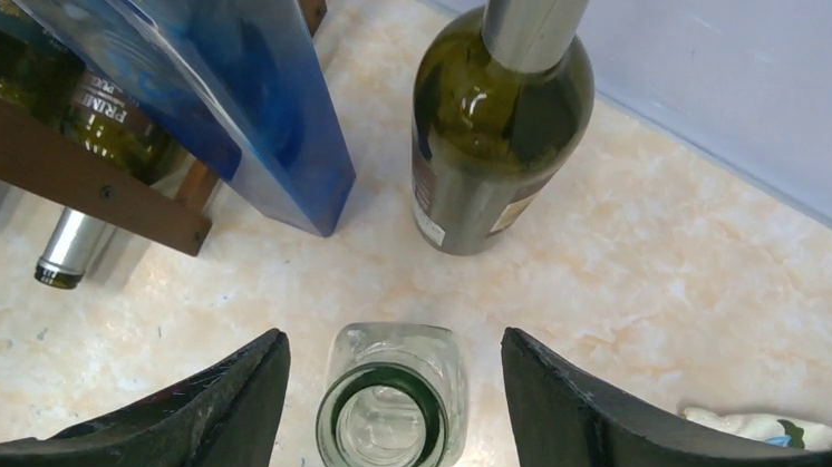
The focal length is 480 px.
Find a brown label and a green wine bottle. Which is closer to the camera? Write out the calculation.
Brown label: pixel (100, 99), depth ≈ 32.6 cm
Green wine bottle: pixel (504, 91), depth ≈ 16.5 cm
Compare the depths: 16.5 < 32.6
Closer to the camera: green wine bottle
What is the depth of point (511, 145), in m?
0.18
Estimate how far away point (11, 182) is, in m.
0.20
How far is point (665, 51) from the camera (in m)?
0.34
